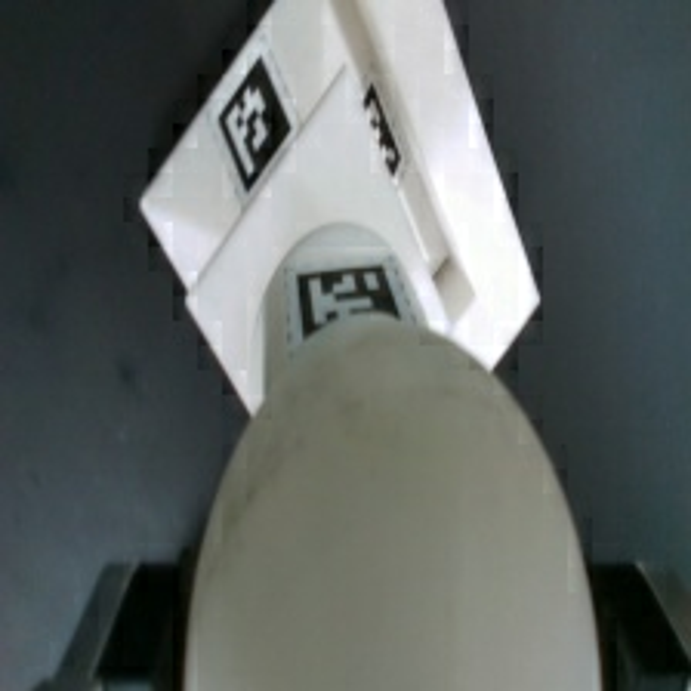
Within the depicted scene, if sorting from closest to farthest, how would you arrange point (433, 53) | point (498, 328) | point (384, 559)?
point (384, 559), point (433, 53), point (498, 328)

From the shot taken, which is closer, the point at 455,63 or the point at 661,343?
the point at 455,63

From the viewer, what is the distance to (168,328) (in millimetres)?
196

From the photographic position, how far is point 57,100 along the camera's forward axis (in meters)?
0.171

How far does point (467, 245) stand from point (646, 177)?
0.104 metres

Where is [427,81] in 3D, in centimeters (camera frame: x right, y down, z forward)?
(2.6, -4.9, 16.4)

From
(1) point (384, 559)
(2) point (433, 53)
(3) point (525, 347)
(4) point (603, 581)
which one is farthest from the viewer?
(3) point (525, 347)

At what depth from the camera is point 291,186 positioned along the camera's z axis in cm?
13.0

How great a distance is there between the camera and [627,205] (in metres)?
0.225

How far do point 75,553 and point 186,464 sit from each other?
0.169 ft

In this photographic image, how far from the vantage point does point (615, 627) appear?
0.267 feet

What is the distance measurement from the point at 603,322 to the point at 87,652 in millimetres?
231

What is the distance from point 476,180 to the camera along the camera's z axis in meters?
0.176

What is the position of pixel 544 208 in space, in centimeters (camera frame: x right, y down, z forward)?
(8.6, -3.3, 21.7)

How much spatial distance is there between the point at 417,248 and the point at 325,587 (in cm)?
8.9

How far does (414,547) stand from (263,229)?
0.264 feet

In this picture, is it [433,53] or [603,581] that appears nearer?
[603,581]

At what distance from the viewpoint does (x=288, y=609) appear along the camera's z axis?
0.063m

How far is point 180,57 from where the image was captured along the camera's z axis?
176mm

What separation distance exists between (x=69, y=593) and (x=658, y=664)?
0.220 meters

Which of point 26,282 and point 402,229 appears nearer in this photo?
point 402,229

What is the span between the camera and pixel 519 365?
0.232m

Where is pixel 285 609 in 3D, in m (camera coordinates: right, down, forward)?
(-0.008, 0.020, 0.064)
